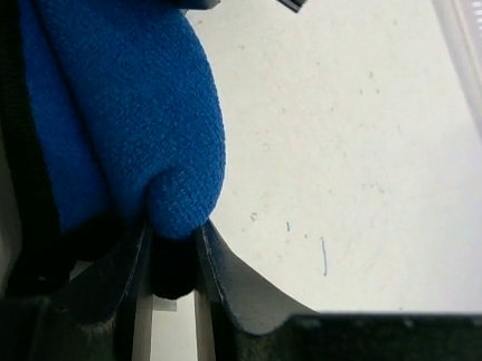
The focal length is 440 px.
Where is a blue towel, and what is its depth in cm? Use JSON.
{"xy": [122, 89], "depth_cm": 12.7}
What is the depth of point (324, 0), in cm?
26.3
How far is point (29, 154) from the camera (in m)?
0.132
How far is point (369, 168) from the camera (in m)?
0.306
